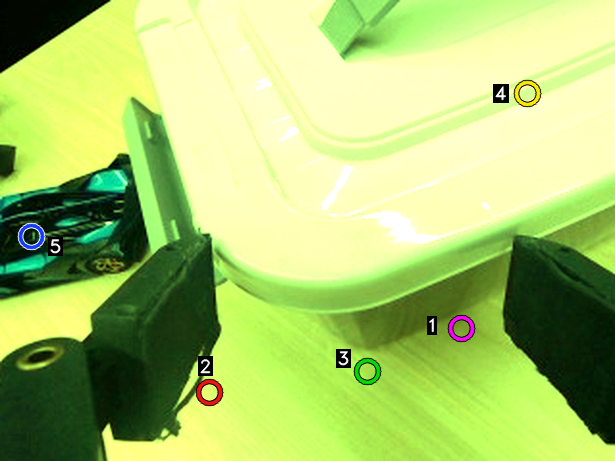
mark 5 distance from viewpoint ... 25.4 centimetres
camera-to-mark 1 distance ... 21.2 centimetres
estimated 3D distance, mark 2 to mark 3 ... 8.2 centimetres
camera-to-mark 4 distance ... 11.7 centimetres
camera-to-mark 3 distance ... 21.0 centimetres
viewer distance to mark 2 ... 21.8 centimetres
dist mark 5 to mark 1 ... 25.1 centimetres
